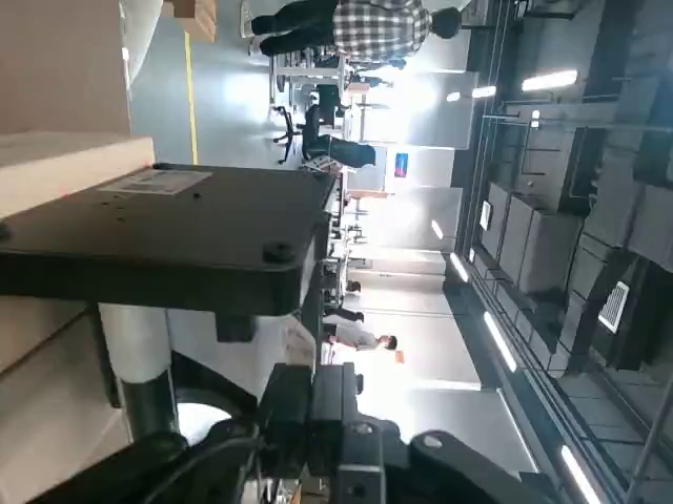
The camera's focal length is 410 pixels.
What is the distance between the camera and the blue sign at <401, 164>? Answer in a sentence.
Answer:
The picture puts the blue sign at <401, 164> at a depth of 270.0 inches.
